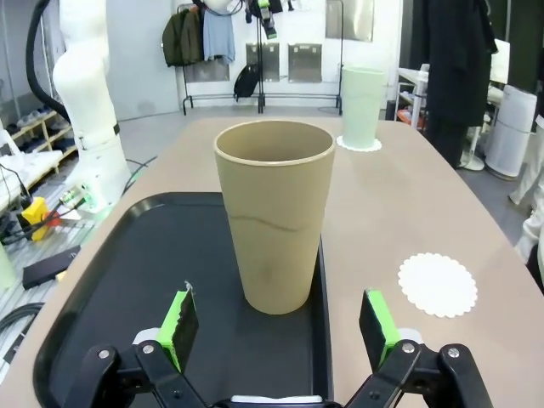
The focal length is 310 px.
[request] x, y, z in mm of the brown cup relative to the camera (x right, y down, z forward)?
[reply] (2, -26, 176)
